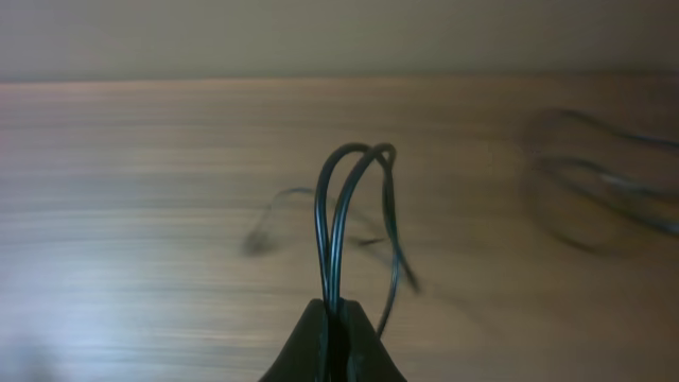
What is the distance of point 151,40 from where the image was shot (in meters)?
0.49

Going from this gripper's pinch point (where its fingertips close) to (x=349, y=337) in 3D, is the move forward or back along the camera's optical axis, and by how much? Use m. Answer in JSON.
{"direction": "back", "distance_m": 0.025}

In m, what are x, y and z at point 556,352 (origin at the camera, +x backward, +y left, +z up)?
(-0.318, -0.206, -0.152)

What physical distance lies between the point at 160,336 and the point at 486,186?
1.285ft

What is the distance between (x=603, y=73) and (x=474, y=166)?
27.8 centimetres

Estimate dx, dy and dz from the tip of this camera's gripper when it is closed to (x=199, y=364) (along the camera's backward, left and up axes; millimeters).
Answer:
(-227, 128, -129)

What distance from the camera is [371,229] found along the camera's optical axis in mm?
389

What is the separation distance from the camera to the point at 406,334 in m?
0.33

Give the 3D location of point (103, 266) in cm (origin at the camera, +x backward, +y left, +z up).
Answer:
(-37.5, 25.6, -8.4)

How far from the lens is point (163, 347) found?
0.33 m

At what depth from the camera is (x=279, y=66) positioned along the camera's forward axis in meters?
0.53

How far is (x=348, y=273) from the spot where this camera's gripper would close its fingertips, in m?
0.27

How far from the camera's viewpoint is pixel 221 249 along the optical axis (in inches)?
15.03

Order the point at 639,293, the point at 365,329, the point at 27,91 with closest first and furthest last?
the point at 365,329 → the point at 639,293 → the point at 27,91

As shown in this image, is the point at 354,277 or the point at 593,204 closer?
the point at 354,277

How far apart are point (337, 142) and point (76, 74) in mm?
443

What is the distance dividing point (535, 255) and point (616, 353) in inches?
4.22

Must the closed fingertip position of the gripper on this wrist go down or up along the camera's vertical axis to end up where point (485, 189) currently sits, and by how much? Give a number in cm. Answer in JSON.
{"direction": "up", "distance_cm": 3.6}

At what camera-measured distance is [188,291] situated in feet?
1.18

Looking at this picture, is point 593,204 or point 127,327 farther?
point 593,204

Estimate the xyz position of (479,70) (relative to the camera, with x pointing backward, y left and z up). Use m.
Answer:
(-0.520, -0.217, 0.182)

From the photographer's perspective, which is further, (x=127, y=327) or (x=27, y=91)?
(x=27, y=91)

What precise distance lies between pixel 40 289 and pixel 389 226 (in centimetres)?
38.3

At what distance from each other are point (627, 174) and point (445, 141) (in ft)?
0.72

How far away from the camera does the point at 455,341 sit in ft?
1.07

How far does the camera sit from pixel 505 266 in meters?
0.36

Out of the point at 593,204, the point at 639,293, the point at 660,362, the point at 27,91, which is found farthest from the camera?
the point at 27,91
